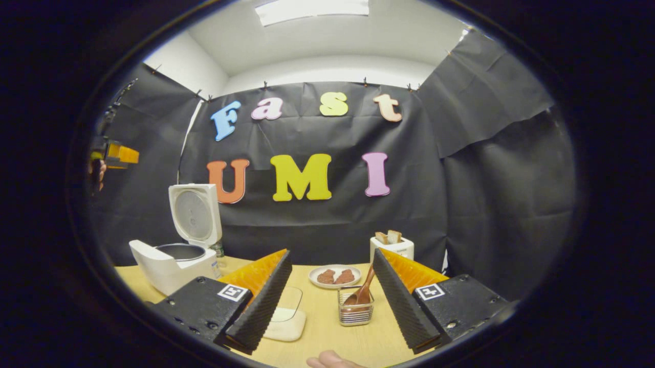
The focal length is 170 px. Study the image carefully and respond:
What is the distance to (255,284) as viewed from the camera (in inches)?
3.19

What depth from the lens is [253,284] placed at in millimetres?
81

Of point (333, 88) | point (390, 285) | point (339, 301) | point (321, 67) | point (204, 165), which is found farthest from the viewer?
point (321, 67)

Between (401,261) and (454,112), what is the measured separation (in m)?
1.121

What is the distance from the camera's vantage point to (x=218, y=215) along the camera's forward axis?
46.0 cm

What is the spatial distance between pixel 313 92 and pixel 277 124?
408 millimetres

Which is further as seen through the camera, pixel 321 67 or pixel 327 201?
pixel 321 67

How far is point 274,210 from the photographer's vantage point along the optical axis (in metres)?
0.951

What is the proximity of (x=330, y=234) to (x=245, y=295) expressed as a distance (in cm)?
91.9

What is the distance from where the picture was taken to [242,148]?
3.115ft

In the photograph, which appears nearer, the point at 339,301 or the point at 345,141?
the point at 339,301

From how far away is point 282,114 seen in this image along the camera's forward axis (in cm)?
102.0

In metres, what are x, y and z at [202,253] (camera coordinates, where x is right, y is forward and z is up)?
(-0.399, 0.367, -0.238)

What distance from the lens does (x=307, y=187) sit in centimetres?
98.8

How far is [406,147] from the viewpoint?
3.217 ft

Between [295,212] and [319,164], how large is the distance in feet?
1.179

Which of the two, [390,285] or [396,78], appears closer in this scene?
[390,285]

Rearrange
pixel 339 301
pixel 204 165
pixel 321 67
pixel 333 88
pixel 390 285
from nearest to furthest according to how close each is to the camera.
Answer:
1. pixel 390 285
2. pixel 339 301
3. pixel 204 165
4. pixel 333 88
5. pixel 321 67

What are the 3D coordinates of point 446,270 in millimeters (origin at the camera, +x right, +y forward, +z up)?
(834, 799, -673)

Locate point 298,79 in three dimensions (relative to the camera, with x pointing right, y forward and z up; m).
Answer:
(-0.261, 1.118, 1.053)

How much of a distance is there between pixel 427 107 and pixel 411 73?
0.696 metres

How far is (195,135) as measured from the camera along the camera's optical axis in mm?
921

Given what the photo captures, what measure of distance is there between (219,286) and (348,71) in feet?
5.942
